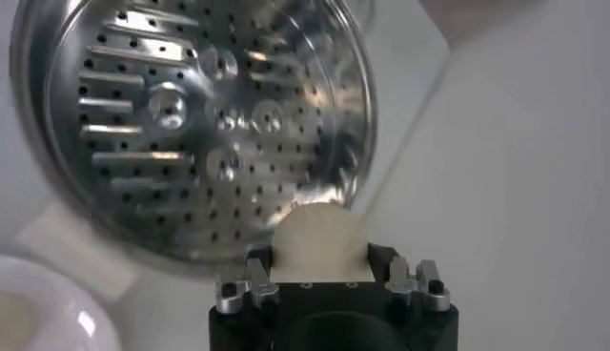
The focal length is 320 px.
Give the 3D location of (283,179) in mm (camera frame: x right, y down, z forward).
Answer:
(-27, -2, 360)

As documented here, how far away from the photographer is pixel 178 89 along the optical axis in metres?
0.31

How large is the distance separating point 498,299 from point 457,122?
0.34m

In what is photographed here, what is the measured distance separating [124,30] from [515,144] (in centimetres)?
52.6

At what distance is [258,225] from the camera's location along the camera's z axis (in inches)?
13.53

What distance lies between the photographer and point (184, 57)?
312 mm

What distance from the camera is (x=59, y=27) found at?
24.4cm

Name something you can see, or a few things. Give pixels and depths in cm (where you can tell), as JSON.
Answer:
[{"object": "baozi", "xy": [320, 240]}, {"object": "empty perforated tray", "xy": [191, 124], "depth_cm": 31.4}]

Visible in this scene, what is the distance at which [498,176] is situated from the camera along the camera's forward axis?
1.517 feet

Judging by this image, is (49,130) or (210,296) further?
(210,296)

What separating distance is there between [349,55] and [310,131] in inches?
3.71

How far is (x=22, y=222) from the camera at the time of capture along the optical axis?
14.01 inches

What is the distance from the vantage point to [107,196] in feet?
0.91

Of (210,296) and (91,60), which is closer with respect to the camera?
(91,60)

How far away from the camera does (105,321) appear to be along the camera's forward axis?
0.37 meters

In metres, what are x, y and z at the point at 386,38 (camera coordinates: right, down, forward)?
(0.163, -0.293, 0.643)

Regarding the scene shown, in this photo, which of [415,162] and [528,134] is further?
[415,162]

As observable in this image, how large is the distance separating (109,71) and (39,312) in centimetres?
28.8
